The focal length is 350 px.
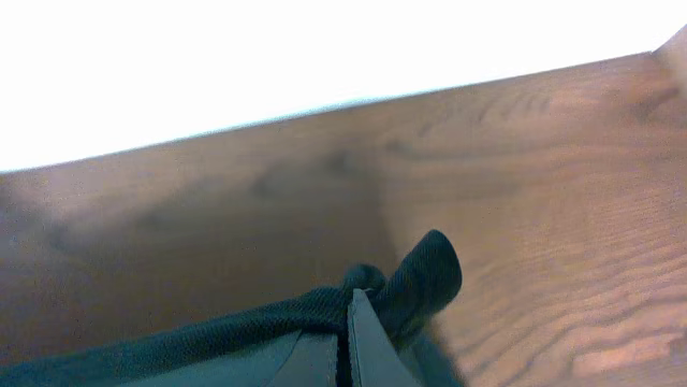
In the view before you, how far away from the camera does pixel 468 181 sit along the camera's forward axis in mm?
411

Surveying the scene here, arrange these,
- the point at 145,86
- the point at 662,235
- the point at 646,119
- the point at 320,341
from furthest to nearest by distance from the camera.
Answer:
the point at 646,119 → the point at 662,235 → the point at 145,86 → the point at 320,341

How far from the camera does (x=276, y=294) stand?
0.372m

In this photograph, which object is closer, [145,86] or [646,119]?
[145,86]

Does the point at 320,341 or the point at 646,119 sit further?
the point at 646,119

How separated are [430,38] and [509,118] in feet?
0.510

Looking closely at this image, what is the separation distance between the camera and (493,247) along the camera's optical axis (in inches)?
15.05

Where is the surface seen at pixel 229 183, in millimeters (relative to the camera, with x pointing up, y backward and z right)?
(10, -417, -133)

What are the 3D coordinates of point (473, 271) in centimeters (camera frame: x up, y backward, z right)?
(-8.6, -37.5, 14.4)

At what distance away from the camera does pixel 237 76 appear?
35.8 centimetres

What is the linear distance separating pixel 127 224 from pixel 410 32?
0.379m

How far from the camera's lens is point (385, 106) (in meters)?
0.448

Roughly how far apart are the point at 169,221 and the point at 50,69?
0.182 m

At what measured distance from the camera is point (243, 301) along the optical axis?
14.57 inches

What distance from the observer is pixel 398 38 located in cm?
35.4

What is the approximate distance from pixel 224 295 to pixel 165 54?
0.804 ft

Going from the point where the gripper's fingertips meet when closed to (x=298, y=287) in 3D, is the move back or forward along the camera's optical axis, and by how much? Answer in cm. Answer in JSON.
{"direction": "forward", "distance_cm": 27.9}

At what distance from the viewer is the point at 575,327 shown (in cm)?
35.2

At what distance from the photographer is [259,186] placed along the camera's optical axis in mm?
415

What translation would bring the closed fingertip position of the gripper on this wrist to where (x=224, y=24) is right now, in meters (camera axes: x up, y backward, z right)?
(0.179, -0.204, -0.099)

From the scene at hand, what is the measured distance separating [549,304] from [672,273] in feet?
0.456

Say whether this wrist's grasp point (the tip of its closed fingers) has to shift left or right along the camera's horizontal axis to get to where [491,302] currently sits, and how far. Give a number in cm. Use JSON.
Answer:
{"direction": "right", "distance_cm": 15.8}

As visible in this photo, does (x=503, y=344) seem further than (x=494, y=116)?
No

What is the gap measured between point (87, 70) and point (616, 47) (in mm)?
606

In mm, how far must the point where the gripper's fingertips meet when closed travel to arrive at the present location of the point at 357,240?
297

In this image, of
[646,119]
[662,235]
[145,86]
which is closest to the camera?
[145,86]

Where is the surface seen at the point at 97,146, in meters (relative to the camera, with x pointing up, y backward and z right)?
(0.054, -0.416, -0.293)
